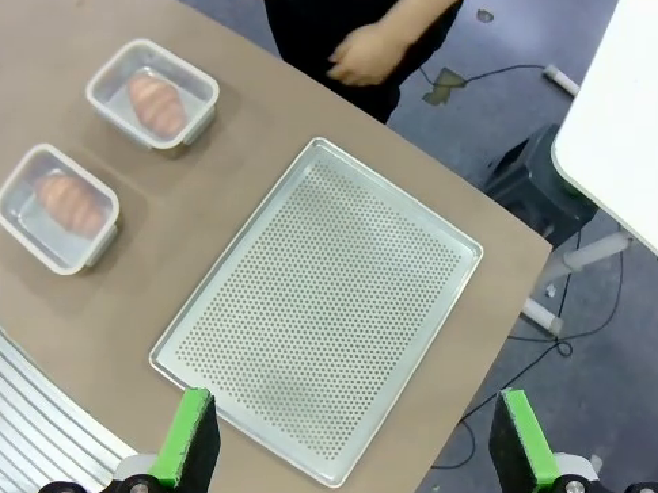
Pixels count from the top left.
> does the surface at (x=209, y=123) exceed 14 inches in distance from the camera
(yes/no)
yes
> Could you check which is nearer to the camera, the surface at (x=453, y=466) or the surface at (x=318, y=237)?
the surface at (x=318, y=237)
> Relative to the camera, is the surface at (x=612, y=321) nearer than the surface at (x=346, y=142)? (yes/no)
no
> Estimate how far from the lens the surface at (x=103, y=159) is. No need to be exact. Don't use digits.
twenty-seven inches
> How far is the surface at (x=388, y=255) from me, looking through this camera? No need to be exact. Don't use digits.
twenty-seven inches
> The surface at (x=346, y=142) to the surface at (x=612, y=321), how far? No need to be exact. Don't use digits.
fifty-seven inches
